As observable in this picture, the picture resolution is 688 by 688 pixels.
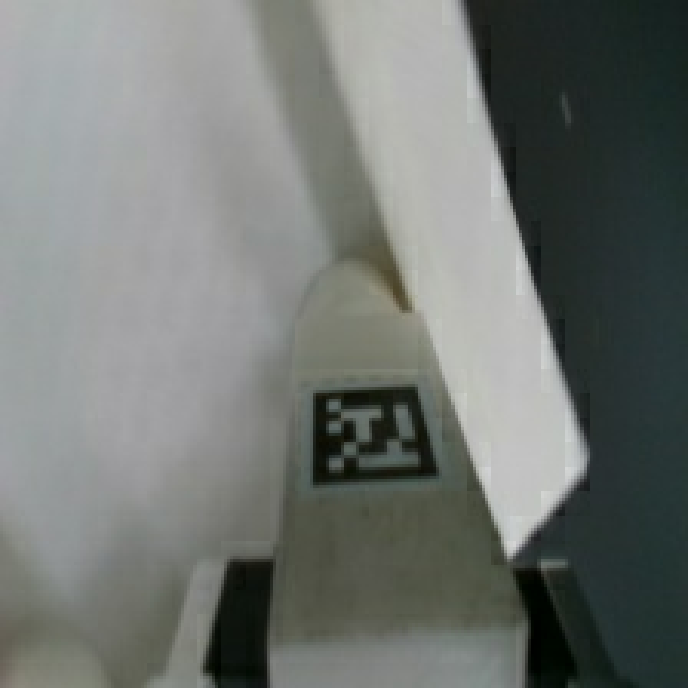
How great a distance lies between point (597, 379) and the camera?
6.29 inches

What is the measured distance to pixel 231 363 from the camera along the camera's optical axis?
14.3 cm

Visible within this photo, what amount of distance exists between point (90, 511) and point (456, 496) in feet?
0.395

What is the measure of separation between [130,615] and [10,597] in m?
0.035

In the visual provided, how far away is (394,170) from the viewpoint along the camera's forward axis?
4.41 inches

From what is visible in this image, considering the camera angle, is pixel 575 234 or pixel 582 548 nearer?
pixel 575 234

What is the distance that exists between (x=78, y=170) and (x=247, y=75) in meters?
0.047

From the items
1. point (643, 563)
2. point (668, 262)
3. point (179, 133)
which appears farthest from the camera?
point (643, 563)

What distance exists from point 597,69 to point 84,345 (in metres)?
0.154

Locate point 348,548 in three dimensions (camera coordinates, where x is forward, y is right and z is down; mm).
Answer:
(69, 0, 17)

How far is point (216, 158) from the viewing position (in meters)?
0.132

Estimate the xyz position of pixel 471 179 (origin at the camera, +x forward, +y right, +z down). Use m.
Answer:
(0.114, 0.029, -0.021)

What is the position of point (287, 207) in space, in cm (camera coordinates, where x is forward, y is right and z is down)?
(13.7, -1.7, -2.1)

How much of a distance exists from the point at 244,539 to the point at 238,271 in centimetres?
4.9

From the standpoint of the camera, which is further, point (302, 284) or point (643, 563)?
point (643, 563)

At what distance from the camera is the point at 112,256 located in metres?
0.134

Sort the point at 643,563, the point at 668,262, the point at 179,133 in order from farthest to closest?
the point at 643,563
the point at 668,262
the point at 179,133

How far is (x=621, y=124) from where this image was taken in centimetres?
14.5

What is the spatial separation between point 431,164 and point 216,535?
0.093 metres

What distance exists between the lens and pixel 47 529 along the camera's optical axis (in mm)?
147

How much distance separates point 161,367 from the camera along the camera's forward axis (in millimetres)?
141

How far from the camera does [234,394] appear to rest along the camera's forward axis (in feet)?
0.476

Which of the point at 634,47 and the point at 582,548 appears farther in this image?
the point at 582,548
